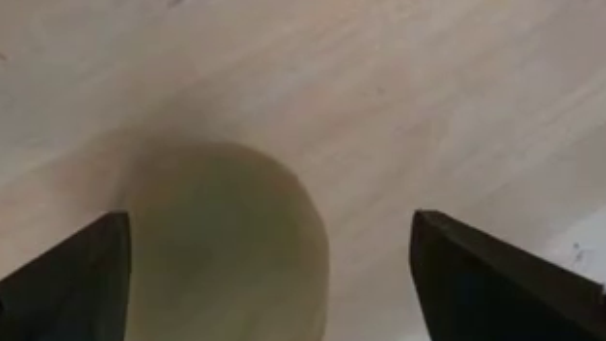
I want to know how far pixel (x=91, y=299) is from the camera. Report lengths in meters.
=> 0.079 meters
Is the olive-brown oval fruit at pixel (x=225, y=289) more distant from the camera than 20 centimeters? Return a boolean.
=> false
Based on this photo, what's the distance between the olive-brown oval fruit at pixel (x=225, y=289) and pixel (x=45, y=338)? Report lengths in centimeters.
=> 7.1 centimeters
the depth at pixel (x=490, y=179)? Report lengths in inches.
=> 8.8 inches
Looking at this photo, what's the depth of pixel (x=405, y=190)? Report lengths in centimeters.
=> 20.1 centimeters
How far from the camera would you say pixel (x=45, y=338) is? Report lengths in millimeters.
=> 64 millimeters
